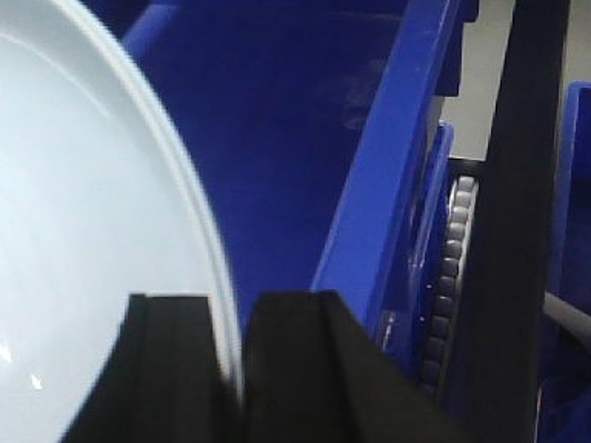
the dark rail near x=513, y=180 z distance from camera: 46 cm
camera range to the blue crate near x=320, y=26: 63 cm
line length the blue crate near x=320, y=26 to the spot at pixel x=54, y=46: 51 cm
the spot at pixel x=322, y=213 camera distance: 48 cm
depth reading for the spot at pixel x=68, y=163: 15 cm
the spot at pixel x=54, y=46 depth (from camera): 14 cm
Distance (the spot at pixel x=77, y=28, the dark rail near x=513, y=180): 37 cm
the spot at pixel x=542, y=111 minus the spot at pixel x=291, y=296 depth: 39 cm
